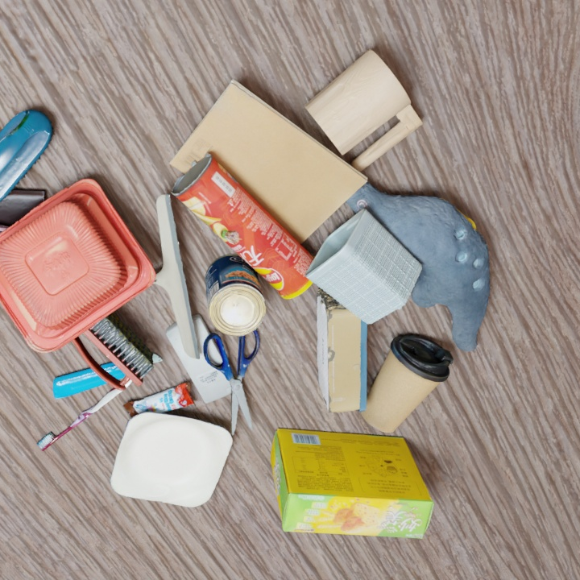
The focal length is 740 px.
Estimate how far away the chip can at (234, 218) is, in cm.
96.1
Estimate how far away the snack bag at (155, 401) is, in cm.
109.1
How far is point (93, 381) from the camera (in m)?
1.062
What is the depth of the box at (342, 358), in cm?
104.6
